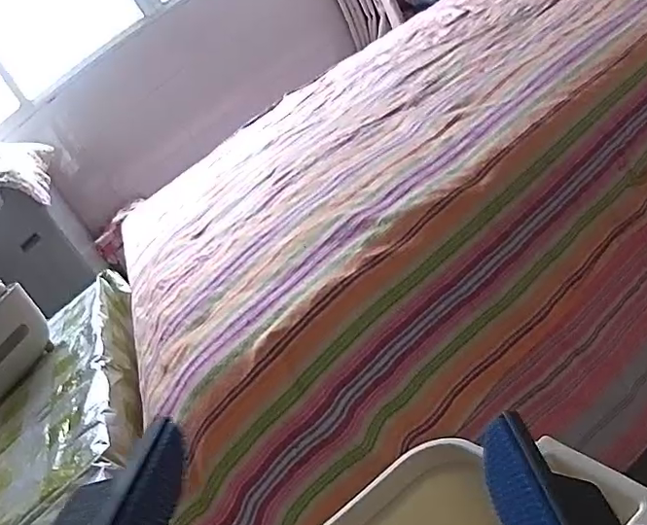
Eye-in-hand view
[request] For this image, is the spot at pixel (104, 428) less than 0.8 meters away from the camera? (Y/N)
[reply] Y
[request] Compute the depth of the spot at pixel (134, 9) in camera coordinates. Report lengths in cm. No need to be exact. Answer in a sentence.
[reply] Along the camera's viewing axis, the spot at pixel (134, 9) is 266 centimeters out.
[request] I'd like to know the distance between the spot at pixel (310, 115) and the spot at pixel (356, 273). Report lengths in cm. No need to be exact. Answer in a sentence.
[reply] The spot at pixel (310, 115) and the spot at pixel (356, 273) are 80 centimeters apart.
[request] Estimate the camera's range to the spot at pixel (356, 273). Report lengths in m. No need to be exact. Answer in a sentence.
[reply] From where the picture was taken, the spot at pixel (356, 273) is about 0.45 meters away.
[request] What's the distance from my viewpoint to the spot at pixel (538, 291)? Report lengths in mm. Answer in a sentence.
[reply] The spot at pixel (538, 291) appears at a camera distance of 479 millimeters.
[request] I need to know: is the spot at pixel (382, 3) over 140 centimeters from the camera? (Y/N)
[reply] Y
